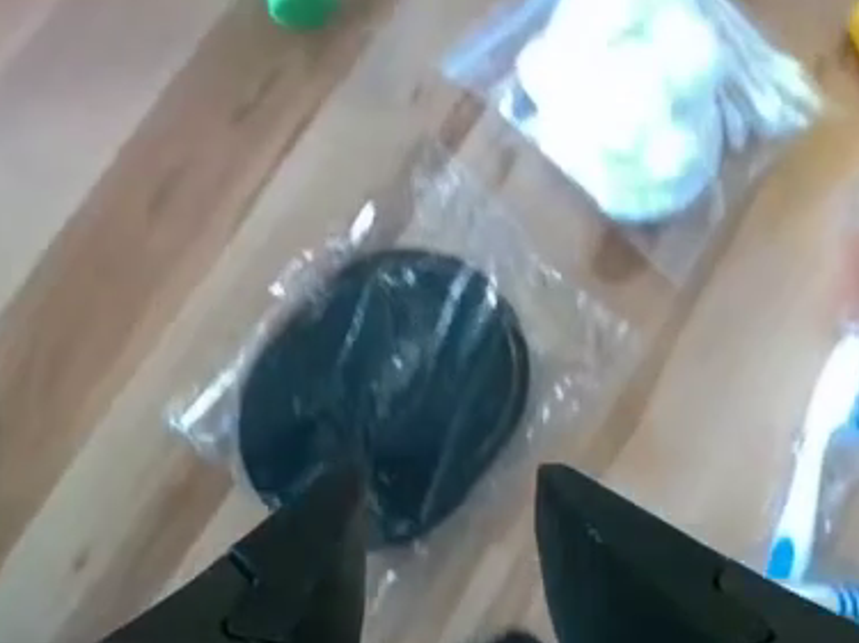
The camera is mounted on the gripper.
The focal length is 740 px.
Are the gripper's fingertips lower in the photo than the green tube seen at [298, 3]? yes
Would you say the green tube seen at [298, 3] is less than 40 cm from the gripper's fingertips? yes
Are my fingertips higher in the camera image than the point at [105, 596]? yes
